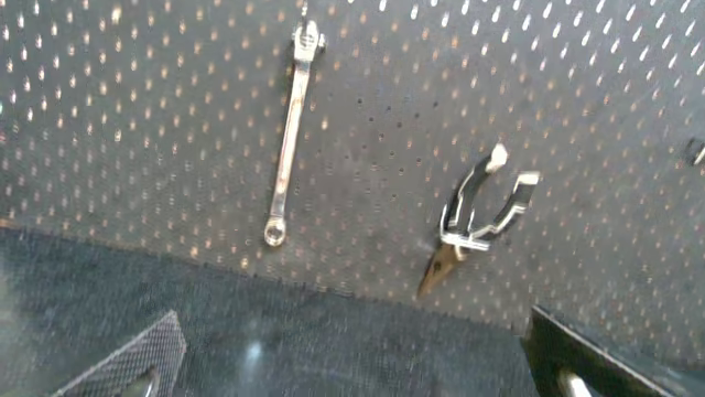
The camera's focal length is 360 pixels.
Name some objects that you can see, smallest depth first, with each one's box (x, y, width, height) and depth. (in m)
silver combination wrench: [264, 6, 62, 241], 0.287 m
black handled pliers: [417, 143, 123, 154], 0.335 m

